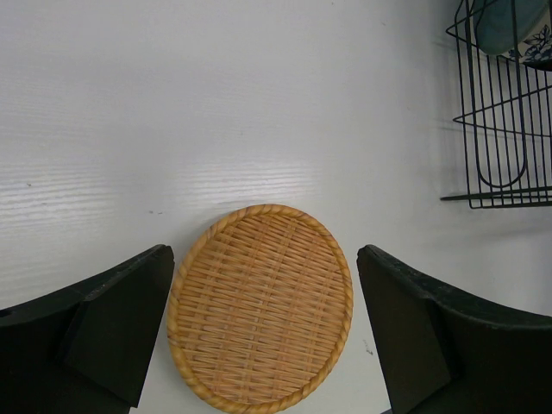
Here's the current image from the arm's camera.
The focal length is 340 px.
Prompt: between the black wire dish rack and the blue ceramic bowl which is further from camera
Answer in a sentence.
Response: In terms of distance to the camera, between the black wire dish rack and the blue ceramic bowl the larger belongs to the black wire dish rack.

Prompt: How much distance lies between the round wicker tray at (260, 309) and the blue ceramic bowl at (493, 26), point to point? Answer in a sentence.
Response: The round wicker tray at (260, 309) and the blue ceramic bowl at (493, 26) are 48.0 centimeters apart.

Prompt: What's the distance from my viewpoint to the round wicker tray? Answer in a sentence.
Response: The distance from the camera to the round wicker tray comes out to 28.9 centimeters.

